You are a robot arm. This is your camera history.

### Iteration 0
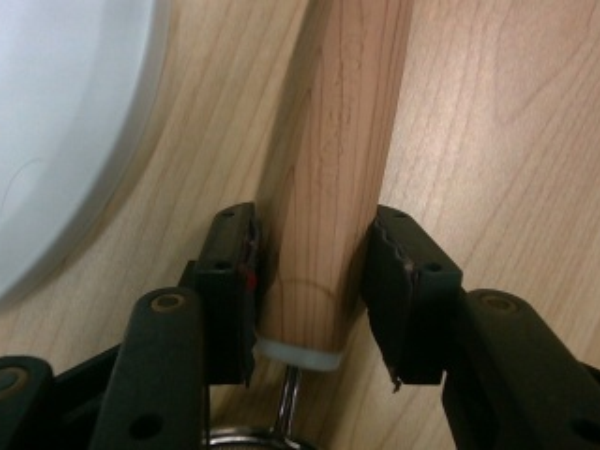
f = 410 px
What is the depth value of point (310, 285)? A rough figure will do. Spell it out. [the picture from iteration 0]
nine centimetres


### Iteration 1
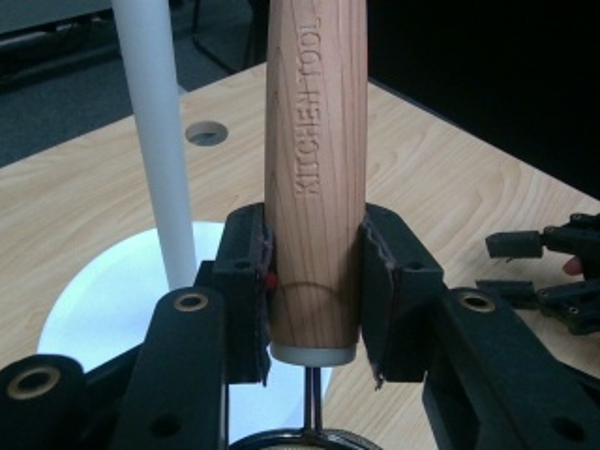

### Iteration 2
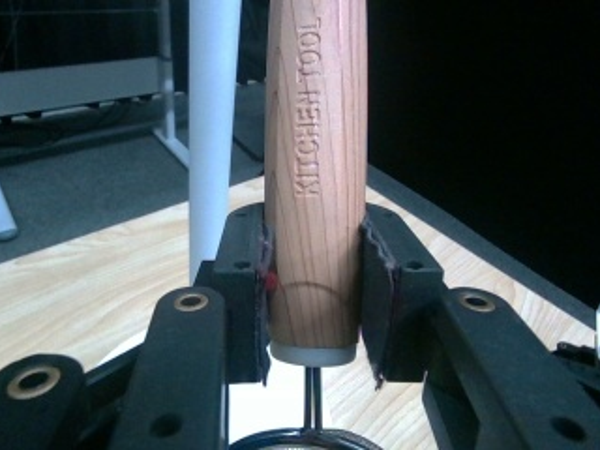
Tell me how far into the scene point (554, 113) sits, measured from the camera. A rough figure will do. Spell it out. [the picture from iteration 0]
twelve centimetres

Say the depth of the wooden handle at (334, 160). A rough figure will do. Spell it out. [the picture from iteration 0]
nine centimetres

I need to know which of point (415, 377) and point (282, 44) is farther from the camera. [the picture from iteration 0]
point (282, 44)

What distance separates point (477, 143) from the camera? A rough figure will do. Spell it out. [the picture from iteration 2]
one hundred twenty-seven centimetres

